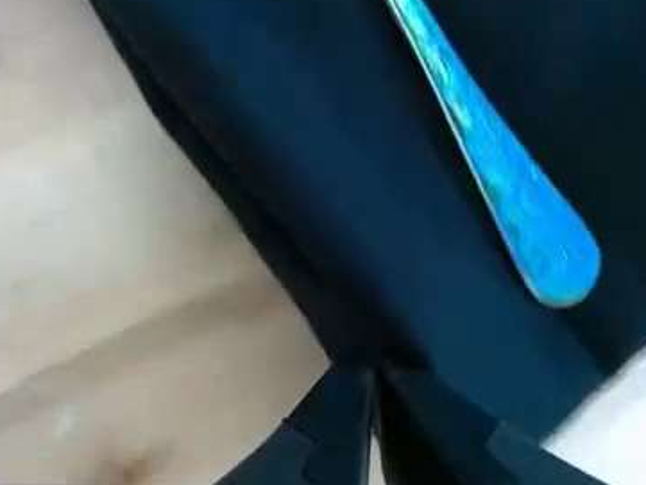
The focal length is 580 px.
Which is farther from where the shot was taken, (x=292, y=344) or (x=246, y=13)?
(x=292, y=344)

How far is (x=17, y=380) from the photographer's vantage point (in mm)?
130

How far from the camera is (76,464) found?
13.4 centimetres

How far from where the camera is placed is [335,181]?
0.121m

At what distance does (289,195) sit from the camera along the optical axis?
0.118m

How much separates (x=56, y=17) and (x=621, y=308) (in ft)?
0.481

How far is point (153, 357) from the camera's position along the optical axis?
137mm

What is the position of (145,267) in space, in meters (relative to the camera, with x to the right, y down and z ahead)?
(-0.042, 0.006, 0.135)

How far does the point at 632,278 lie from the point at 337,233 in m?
0.076

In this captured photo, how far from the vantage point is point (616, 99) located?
0.454 feet

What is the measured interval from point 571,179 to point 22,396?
0.138 meters

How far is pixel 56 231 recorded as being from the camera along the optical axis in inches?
5.10

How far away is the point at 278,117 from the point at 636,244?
0.091 metres

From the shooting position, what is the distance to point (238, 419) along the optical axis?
0.470 ft

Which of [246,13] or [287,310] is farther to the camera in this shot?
[287,310]

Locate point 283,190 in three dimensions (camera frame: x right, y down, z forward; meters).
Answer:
(-0.008, -0.010, 0.118)

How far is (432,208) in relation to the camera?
5.10 inches

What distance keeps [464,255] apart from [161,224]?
2.74 inches

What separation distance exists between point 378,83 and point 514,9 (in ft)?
0.115

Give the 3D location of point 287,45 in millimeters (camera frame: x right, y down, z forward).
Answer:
(-8, -41, 122)
